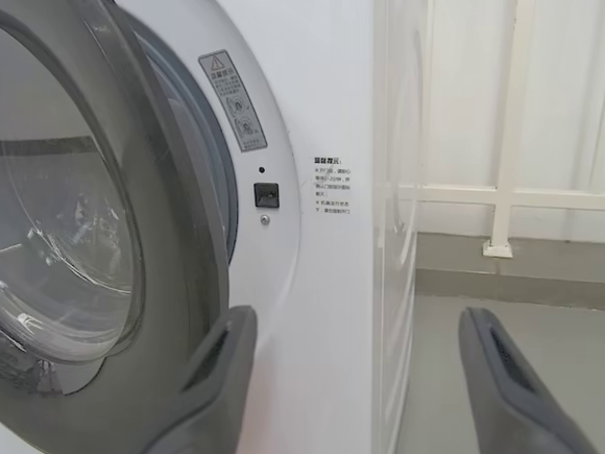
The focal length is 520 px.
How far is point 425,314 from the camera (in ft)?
3.567

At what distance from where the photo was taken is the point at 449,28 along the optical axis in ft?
3.701

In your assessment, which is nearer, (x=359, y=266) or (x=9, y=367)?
(x=359, y=266)

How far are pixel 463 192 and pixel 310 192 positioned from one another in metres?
0.826

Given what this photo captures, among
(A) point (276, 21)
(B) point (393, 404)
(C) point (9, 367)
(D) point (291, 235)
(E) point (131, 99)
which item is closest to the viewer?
(E) point (131, 99)

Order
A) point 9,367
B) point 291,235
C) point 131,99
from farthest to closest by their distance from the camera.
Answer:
point 9,367
point 291,235
point 131,99

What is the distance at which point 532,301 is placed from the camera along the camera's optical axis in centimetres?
112.3

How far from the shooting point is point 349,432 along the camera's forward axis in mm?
483

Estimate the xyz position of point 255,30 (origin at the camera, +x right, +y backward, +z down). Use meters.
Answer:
(-0.035, -0.378, -0.143)

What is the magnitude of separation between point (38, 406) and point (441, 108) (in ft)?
3.282

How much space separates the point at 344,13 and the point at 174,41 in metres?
0.144

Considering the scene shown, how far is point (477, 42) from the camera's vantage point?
44.15 inches

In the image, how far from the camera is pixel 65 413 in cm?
49.1

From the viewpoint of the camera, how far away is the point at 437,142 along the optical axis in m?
1.216

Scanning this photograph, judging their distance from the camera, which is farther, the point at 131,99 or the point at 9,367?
the point at 9,367

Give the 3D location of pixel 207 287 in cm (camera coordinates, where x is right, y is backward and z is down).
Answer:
(-6.0, -32.4, 3.9)

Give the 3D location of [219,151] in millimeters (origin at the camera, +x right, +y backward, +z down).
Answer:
(-71, -438, -63)

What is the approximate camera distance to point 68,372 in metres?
0.494

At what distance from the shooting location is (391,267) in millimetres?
506

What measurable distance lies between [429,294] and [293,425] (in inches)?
28.96

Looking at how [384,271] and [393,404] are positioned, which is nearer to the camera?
[384,271]

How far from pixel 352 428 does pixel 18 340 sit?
1.146 ft

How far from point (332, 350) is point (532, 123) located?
3.031 ft
